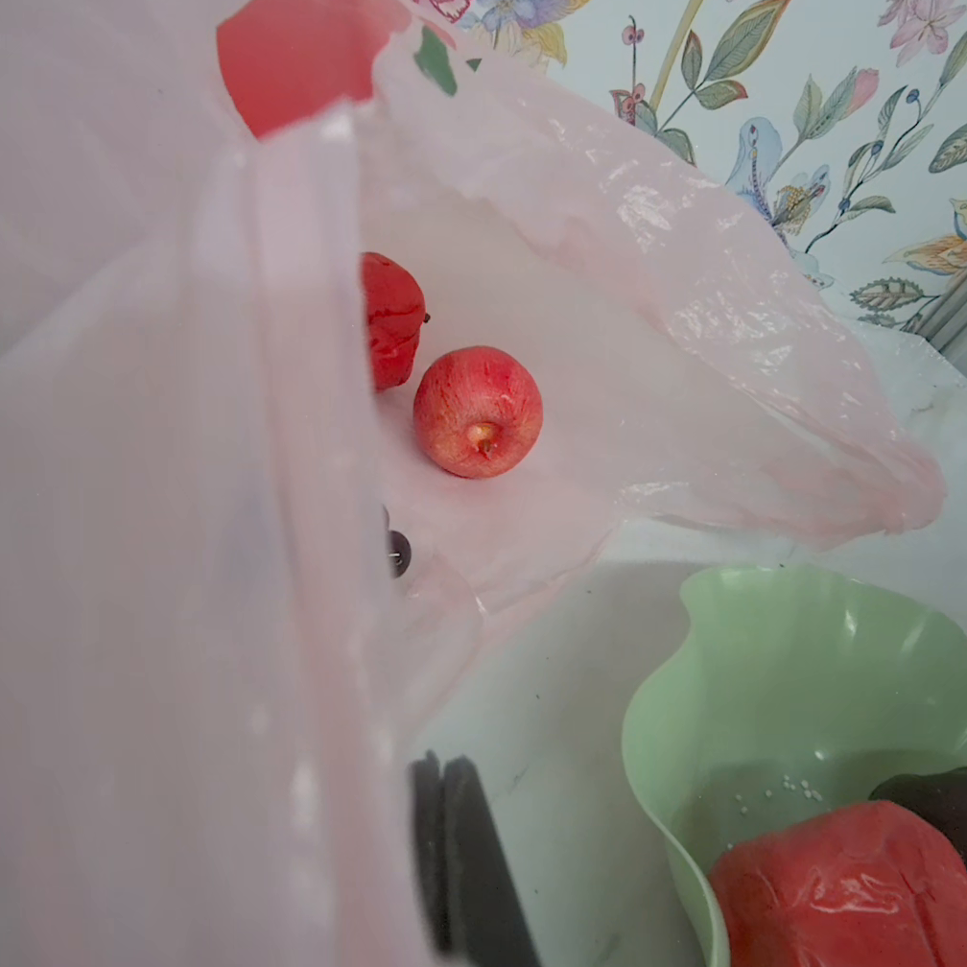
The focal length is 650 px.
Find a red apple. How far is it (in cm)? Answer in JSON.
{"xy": [481, 395], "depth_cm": 29.6}
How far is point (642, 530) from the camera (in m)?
0.346
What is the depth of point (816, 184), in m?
0.665
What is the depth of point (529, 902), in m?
0.205
